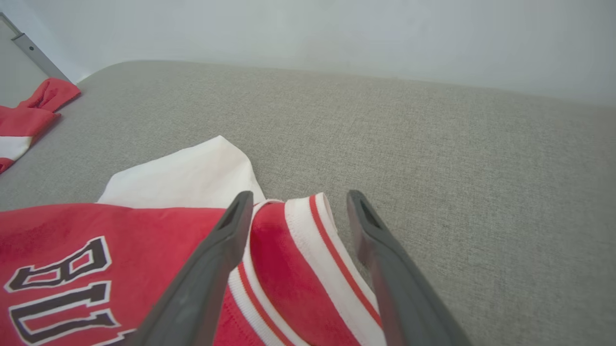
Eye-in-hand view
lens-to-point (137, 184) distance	16.7 cm
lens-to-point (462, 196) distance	15.0 cm
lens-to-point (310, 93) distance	22.3 cm
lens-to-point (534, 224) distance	13.8 cm
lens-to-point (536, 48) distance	29.3 cm
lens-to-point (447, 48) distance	33.3 cm
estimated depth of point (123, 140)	19.5 cm
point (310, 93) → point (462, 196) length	15.1 cm
